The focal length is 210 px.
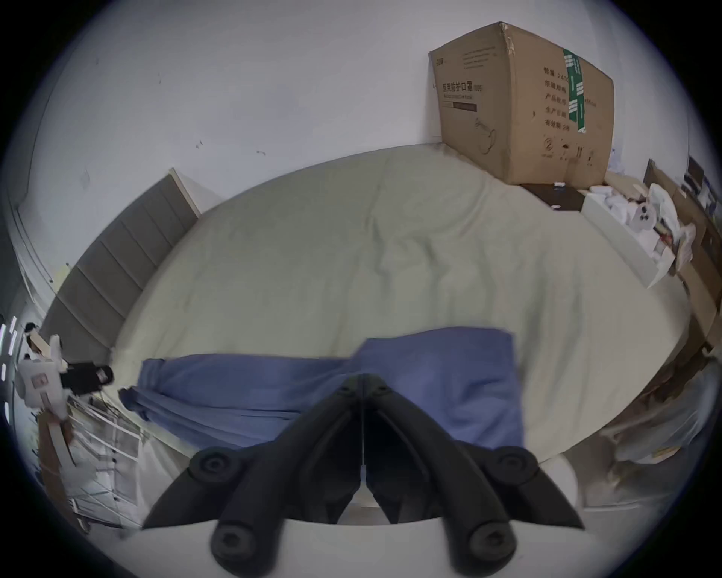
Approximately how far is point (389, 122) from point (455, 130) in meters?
0.327

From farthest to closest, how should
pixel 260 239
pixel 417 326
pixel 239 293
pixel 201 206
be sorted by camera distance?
pixel 201 206 > pixel 260 239 > pixel 239 293 > pixel 417 326

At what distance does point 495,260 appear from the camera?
304 millimetres

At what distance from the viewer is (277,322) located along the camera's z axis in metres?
0.321

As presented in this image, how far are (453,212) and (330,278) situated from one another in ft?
0.959

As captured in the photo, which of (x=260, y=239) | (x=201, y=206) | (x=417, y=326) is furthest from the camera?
(x=201, y=206)

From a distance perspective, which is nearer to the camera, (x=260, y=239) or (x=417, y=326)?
(x=417, y=326)

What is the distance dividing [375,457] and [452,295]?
0.248 metres

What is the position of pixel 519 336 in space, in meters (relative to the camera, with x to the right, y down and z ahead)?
(0.199, 0.059, 0.216)

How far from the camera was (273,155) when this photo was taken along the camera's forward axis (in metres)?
0.910

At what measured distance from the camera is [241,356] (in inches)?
11.27

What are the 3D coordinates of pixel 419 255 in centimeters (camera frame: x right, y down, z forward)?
(9.8, -5.6, 34.6)

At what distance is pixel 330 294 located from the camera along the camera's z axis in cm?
33.3

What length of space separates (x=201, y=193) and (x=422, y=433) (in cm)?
151.3

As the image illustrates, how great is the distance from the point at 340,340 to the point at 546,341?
274 mm

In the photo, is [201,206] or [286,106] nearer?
[286,106]

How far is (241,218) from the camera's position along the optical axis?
0.692 meters

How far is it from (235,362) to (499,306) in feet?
1.270

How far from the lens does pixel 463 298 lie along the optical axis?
27.3cm

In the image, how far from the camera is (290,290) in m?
0.362

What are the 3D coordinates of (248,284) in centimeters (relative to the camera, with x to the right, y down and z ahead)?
(-23.4, -1.1, 40.6)

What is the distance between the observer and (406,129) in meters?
0.848

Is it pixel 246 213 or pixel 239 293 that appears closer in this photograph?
pixel 239 293
